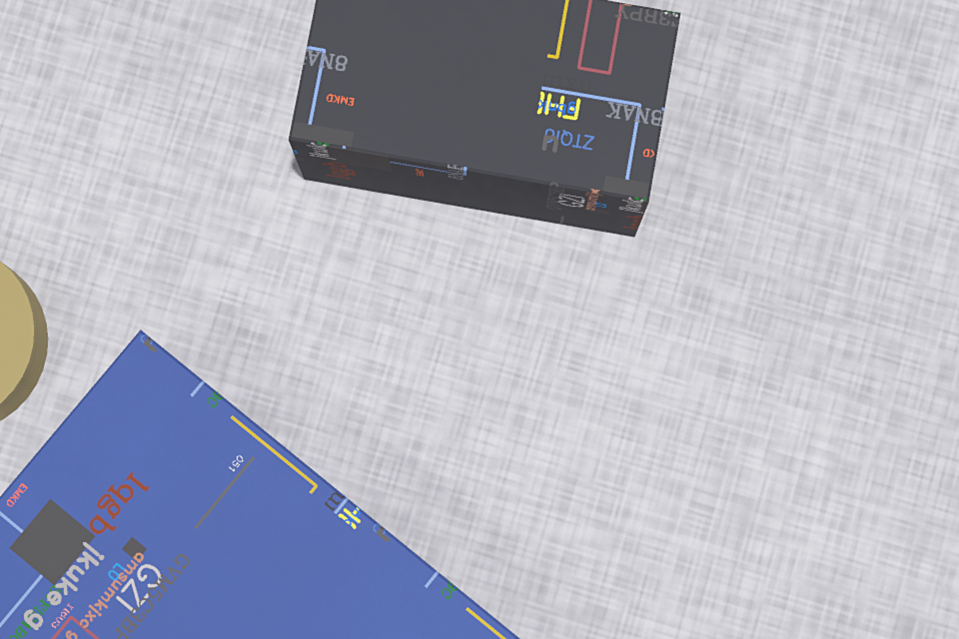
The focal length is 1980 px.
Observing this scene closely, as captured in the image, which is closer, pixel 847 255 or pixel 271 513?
pixel 271 513

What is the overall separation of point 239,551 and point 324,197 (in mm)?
116

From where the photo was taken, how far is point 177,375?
1.803 feet

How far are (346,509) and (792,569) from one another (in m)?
0.14

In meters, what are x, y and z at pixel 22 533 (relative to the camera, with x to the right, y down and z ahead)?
(-0.126, 0.059, 0.543)

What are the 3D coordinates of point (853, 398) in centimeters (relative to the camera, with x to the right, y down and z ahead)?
(11.1, 2.4, 58.7)

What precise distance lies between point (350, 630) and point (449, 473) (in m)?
0.07

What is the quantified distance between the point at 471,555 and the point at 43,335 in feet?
0.47

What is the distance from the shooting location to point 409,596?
54.0 centimetres

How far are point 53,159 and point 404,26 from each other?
123 millimetres

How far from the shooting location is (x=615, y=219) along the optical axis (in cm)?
57.3

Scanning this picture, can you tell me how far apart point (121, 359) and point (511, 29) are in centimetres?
14.3

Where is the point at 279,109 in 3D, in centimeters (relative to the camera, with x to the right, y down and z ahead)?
(-6.1, -6.4, 60.1)

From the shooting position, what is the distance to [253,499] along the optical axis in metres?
0.54

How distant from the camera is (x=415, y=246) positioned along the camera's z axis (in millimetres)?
594

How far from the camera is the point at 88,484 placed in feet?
1.79

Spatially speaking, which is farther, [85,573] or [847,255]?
[847,255]

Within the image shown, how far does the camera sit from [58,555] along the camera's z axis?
1.779ft

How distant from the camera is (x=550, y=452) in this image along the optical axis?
23.03 inches

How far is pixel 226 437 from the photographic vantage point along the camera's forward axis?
547 millimetres

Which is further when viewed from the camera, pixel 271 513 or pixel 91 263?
pixel 91 263
